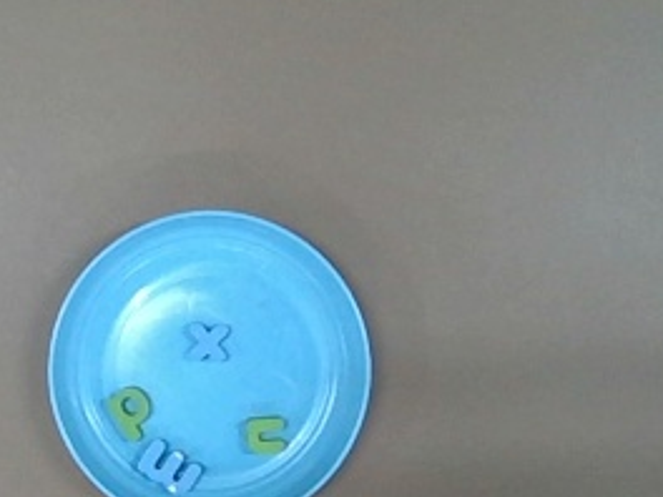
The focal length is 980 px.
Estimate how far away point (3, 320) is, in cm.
62.5
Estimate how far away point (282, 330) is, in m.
0.62
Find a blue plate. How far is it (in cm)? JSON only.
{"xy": [212, 350], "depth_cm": 62.3}
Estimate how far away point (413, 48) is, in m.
0.62
